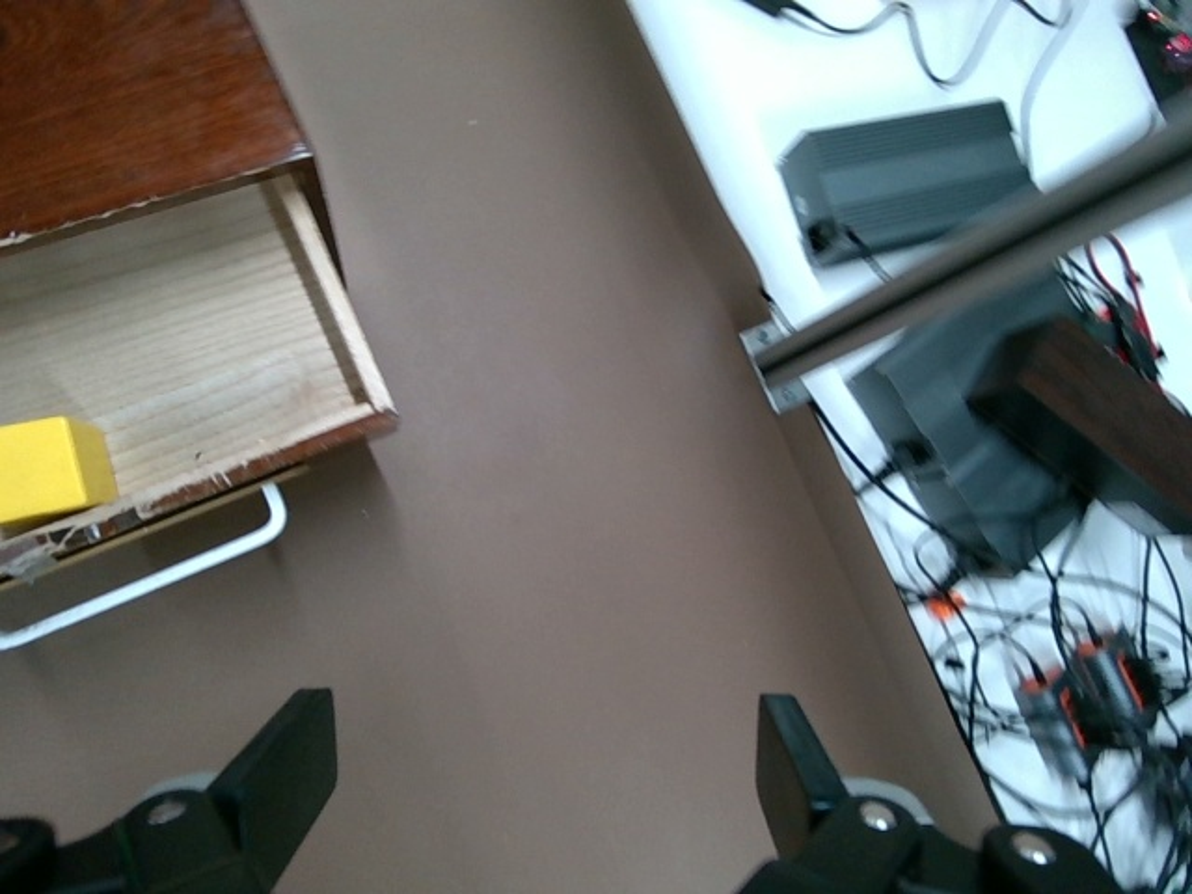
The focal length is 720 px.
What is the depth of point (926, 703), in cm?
67.8
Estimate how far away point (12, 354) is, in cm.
41.6
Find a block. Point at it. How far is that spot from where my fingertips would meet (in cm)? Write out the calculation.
Where the fingertips would meet: pixel (553, 712), depth ≈ 16.4 cm
Block: pixel (49, 468), depth ≈ 37.1 cm
Forward = object depth - fingertip depth = 37.1 - 16.4 = 20.7 cm
Right of the fingertips ≈ -27.5 cm
Down from the fingertips ≈ -5.0 cm
Total distance = √(forward² + right² + down²) = √(20.7² + (-27.5)² + (-5.0)²) = 34.8 cm
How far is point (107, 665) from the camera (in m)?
0.513
